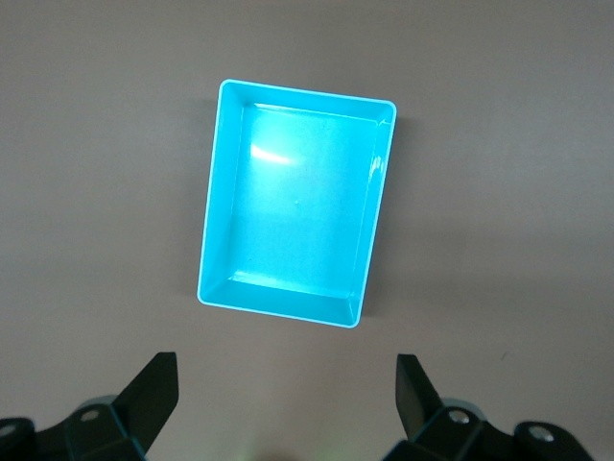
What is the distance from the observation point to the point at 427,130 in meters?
0.59

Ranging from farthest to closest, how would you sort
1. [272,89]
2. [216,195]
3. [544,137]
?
[544,137]
[216,195]
[272,89]

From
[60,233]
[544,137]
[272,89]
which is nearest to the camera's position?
[272,89]

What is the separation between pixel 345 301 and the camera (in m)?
0.63

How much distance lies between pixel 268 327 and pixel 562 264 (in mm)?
507

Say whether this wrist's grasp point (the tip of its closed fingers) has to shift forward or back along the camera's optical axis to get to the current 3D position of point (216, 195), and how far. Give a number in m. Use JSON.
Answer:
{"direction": "forward", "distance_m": 0.384}

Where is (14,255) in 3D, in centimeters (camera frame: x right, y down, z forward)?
(-52.5, 3.8, 65.5)

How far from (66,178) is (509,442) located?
725 millimetres

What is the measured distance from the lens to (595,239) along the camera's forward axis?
60.3 cm

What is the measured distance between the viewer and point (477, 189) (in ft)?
1.97

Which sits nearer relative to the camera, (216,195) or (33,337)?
(216,195)

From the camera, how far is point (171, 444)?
0.69 meters

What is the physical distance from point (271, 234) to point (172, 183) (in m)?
0.19

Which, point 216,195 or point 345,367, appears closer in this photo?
point 216,195

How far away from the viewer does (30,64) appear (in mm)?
605

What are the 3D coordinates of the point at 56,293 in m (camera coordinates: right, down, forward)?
(-0.456, 0.105, 0.662)

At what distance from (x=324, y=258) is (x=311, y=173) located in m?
0.14

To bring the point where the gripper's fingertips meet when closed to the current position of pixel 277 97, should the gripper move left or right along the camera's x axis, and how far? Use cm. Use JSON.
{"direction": "left", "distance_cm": 3.6}

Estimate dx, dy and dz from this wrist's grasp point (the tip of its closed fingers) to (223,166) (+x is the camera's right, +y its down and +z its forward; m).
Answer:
(-0.119, -0.163, 0.388)

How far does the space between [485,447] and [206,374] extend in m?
0.65

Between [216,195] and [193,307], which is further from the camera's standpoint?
[193,307]

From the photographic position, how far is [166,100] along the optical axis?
0.60m

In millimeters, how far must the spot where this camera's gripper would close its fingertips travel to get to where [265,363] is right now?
530

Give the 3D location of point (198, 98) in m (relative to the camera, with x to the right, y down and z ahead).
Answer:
(-0.182, -0.221, 0.601)

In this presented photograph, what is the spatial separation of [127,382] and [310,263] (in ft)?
1.34

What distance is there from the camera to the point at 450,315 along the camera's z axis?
0.63 m

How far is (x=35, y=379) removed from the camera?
689 millimetres
